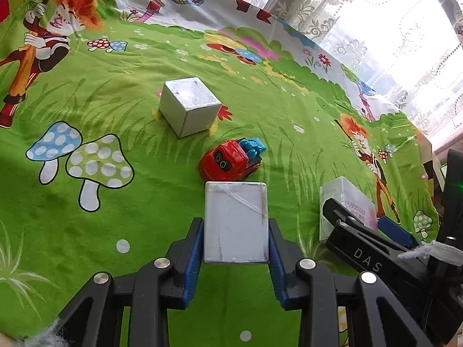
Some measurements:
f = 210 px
<question>How wide is the white cube, for grasping purposes? [cm] Reply in plain English.</question>
<answer>Width-wise, the white cube comes in at 5.0 cm.</answer>
<question>Find the distance between the white cube and the camera. [cm] Reply in plain English.</question>
<answer>Measured from the camera, the white cube is 16.7 cm away.</answer>
<question>How far back from the lens is the small white box? [cm] Reply in plain English.</question>
<answer>The estimated depth of the small white box from the camera is 10.6 cm.</answer>
